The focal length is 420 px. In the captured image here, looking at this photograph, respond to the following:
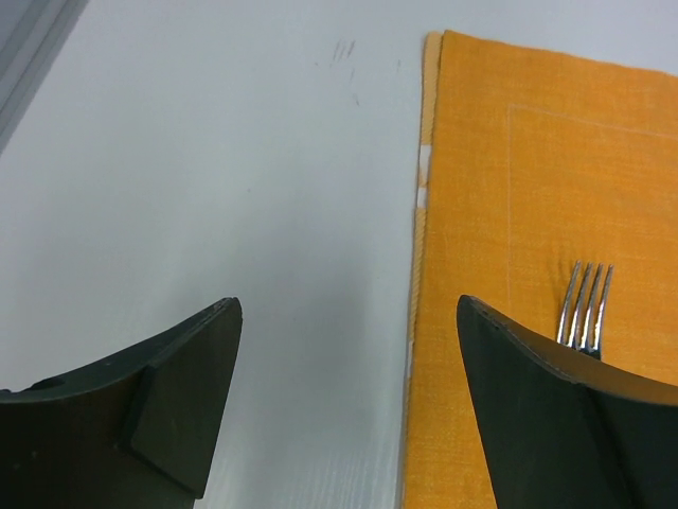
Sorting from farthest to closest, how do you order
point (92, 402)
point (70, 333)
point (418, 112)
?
point (418, 112)
point (70, 333)
point (92, 402)

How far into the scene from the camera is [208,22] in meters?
0.262

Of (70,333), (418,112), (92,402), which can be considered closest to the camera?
(92,402)

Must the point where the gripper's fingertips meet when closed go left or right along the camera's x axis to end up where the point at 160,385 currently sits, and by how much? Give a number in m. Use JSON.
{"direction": "left", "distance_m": 0.040}

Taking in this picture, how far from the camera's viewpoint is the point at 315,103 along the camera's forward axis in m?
0.249

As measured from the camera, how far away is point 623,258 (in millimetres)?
229

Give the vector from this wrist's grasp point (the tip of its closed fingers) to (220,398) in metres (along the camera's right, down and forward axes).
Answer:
(-0.040, 0.026, -0.020)

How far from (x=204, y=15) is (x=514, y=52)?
20.4cm

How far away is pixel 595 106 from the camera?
0.263 meters

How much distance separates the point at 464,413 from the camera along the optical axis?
0.197m

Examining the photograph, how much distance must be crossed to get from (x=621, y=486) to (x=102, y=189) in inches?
9.63

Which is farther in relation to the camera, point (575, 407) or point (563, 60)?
point (563, 60)

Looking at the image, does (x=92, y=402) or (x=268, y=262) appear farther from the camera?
(x=268, y=262)

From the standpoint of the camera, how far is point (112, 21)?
25.6 cm

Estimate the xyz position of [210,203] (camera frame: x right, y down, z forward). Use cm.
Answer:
(-7.2, -2.8, 22.3)

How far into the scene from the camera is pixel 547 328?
0.697 ft

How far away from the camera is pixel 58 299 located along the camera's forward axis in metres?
0.200

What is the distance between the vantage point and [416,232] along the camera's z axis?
226 millimetres

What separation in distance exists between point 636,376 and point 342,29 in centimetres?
26.2

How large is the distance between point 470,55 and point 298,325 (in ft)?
0.672

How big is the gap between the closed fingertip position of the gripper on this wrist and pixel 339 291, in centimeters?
6.4

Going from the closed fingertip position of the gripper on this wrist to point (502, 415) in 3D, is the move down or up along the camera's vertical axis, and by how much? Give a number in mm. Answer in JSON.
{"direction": "down", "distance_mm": 22}

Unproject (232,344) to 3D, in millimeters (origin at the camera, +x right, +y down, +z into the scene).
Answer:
(-38, 30, 140)

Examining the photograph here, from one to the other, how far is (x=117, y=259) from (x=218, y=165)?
7.2 centimetres

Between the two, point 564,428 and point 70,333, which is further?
point 70,333

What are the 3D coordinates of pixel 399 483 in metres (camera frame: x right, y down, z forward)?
(0.025, 0.103, 0.187)

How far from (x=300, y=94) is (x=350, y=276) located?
11.7 centimetres
